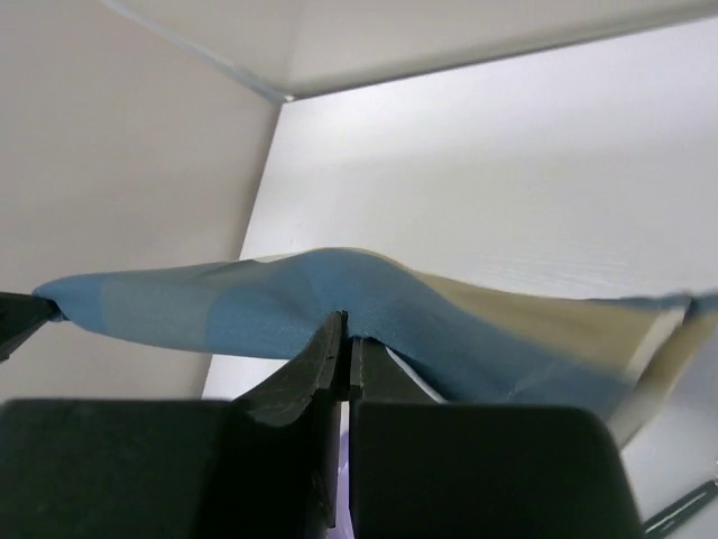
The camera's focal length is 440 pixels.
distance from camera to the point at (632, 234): 429 mm
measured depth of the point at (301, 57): 732 mm
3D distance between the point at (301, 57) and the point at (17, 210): 496 mm
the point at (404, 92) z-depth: 687 mm
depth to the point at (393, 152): 671 mm
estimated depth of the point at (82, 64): 677 mm
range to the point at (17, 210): 649 mm
